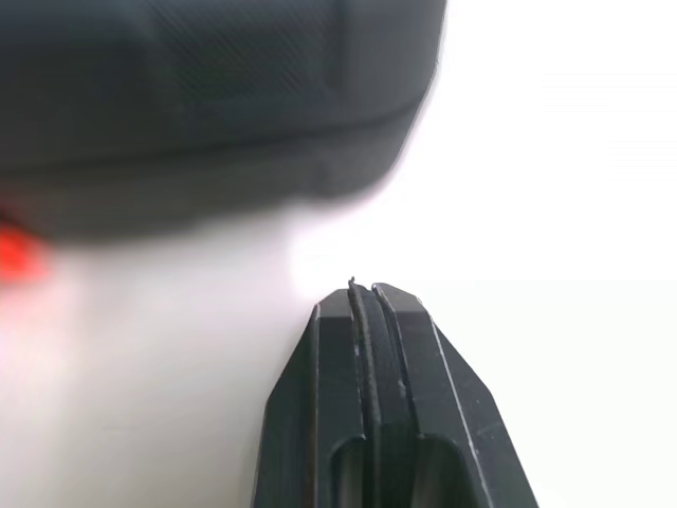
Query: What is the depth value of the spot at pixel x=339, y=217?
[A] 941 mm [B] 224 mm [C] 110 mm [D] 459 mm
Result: [C]
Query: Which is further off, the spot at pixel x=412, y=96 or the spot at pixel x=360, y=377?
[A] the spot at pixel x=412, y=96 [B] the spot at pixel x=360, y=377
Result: [A]
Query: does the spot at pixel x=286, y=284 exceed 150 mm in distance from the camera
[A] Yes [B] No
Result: [B]
